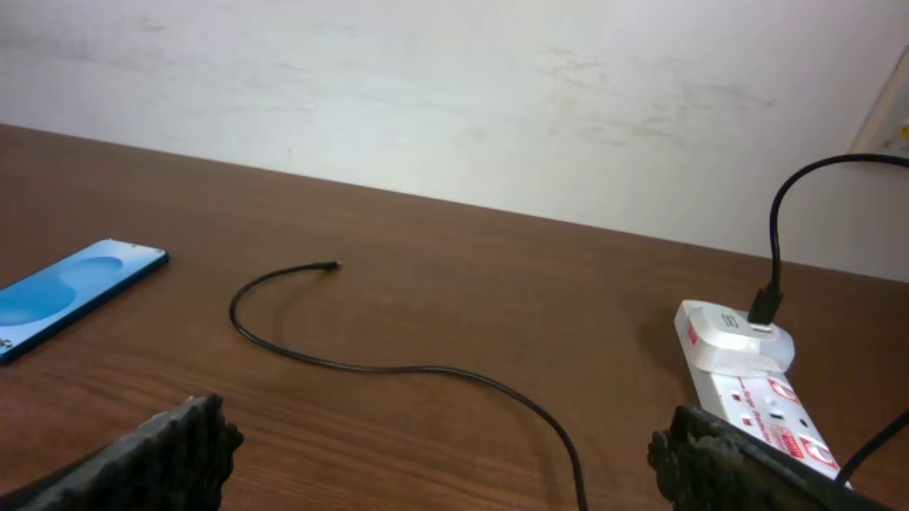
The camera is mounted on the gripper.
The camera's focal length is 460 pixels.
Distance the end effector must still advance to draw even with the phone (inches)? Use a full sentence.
The remaining forward travel before the fingers are even with the phone is 9.8 in.
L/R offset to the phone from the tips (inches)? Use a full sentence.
Measured sideways from the fingers, the position of the phone is 12.4 in to the left.
